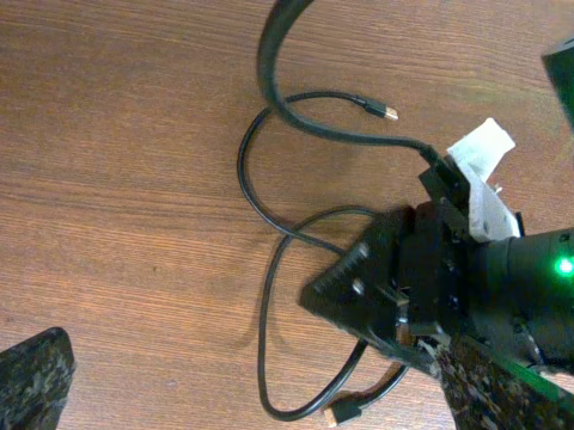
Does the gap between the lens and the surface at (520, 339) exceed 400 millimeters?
No
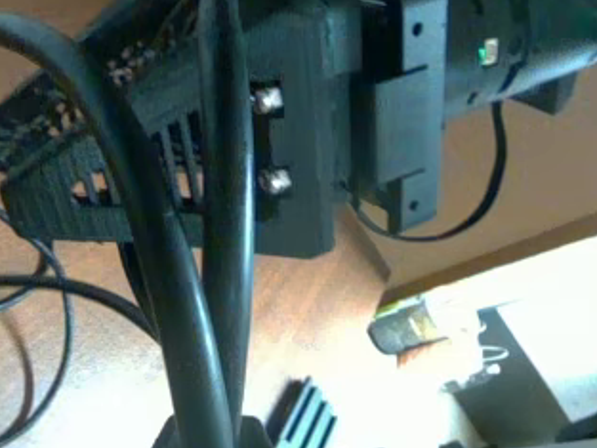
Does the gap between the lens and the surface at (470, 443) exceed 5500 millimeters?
No
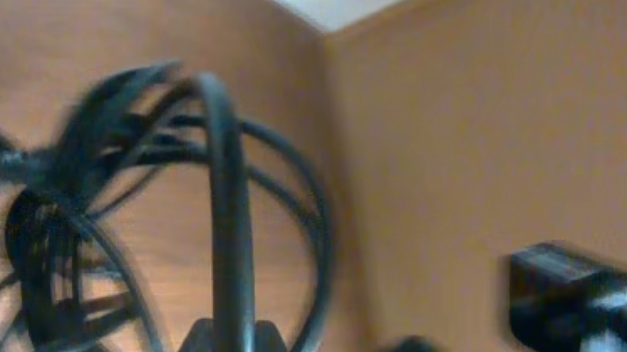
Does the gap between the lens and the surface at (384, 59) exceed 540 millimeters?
Yes
